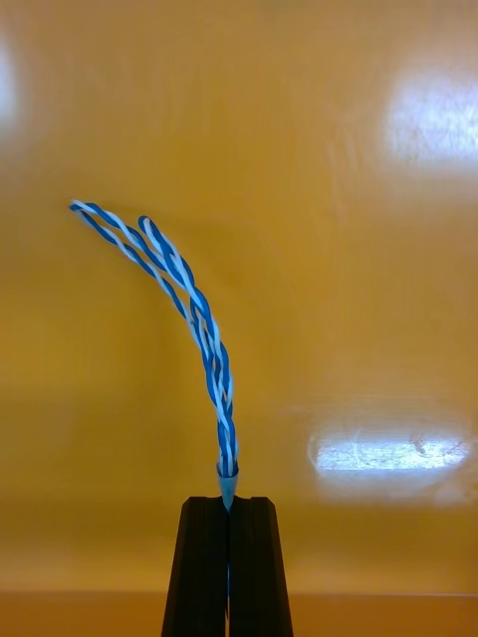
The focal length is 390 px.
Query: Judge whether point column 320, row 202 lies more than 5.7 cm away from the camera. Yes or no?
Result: Yes.
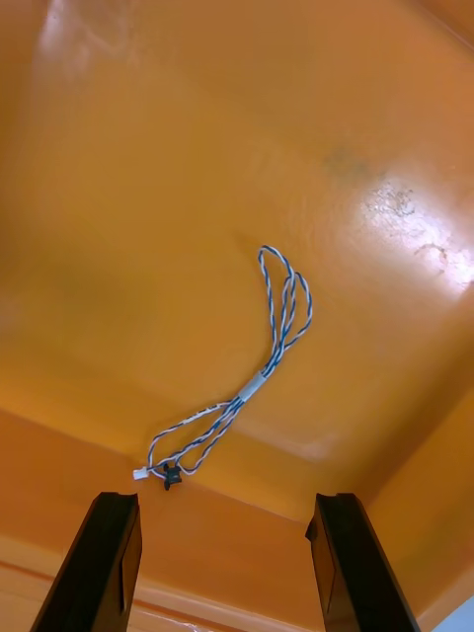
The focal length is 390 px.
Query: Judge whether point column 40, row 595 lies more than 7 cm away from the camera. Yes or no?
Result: Yes.
